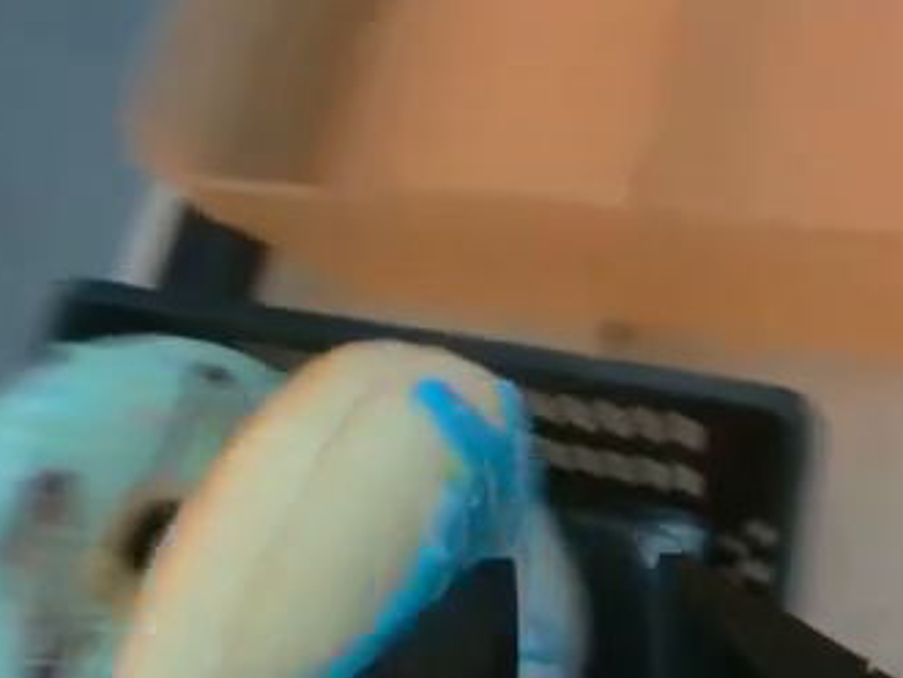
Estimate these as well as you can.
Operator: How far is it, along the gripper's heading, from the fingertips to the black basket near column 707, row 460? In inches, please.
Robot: 2.0
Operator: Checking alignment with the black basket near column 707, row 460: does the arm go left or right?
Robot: right
